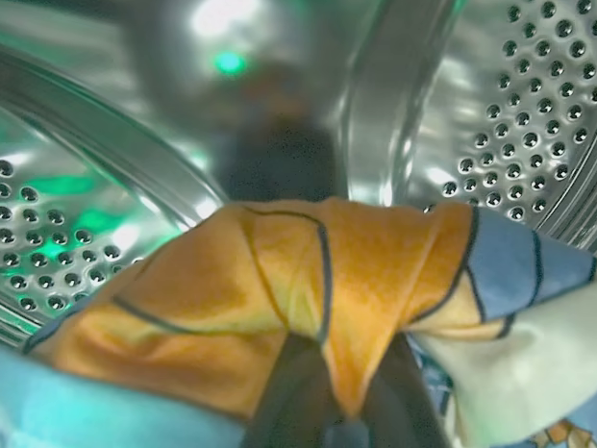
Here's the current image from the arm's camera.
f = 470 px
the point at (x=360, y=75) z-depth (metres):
0.27
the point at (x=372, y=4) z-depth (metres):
0.25
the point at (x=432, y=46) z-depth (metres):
0.27
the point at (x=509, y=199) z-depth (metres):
0.30
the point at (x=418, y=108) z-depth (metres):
0.28
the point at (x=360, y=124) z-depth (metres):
0.29
